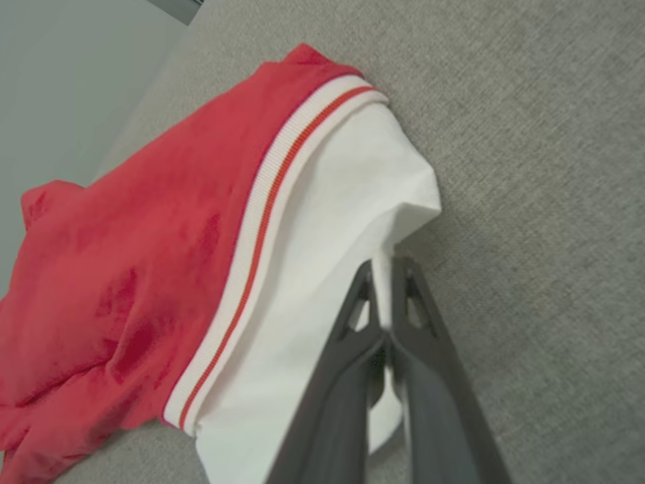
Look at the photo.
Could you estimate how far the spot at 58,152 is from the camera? 82.5 cm
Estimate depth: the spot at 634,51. 10.7 cm
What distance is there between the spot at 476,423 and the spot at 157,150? 18.4 cm
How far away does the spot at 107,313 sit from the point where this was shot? 21.3 cm
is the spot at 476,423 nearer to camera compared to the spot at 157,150 yep
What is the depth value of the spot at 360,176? 14.7 cm
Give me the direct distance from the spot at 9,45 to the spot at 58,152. 18.9 cm
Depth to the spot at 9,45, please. 68.9 cm
